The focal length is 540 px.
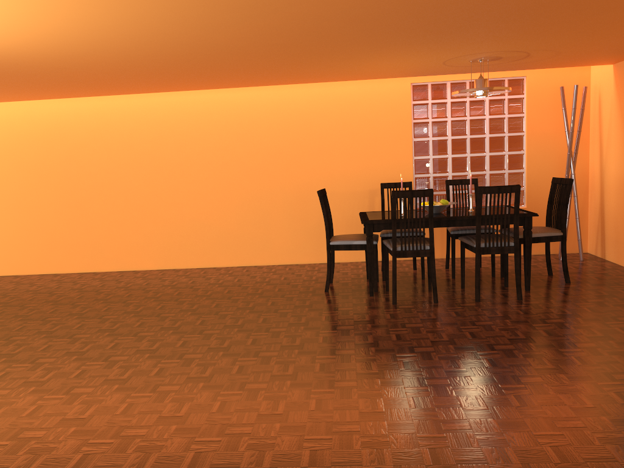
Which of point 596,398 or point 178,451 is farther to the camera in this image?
point 596,398

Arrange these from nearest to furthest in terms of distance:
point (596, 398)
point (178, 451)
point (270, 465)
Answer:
point (270, 465), point (178, 451), point (596, 398)

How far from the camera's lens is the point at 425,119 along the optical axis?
5219mm

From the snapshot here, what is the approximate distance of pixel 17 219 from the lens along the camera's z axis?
5.59 m

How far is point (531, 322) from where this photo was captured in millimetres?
3248

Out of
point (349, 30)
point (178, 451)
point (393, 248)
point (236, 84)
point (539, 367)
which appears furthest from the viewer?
point (236, 84)

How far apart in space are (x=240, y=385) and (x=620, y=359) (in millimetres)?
1836

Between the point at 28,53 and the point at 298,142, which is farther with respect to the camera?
the point at 298,142

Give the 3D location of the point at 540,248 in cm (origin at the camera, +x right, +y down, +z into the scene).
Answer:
(224, 14, 531)

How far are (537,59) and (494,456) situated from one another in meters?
3.32

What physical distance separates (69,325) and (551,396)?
3.03 meters

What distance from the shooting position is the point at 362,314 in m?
3.59

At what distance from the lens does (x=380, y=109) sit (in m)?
5.22

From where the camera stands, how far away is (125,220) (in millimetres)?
5522

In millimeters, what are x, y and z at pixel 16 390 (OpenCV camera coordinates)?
(-1433, 762, 2623)

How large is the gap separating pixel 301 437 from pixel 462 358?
1076 mm

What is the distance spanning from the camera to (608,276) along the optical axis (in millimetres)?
4271

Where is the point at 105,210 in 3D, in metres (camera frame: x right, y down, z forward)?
(-2.11, -0.24, 5.52)

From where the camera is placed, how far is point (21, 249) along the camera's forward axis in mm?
5631

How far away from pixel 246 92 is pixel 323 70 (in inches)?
51.6

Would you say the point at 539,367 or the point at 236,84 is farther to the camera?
the point at 236,84

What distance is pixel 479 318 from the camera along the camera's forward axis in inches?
133

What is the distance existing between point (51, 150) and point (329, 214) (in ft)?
9.98
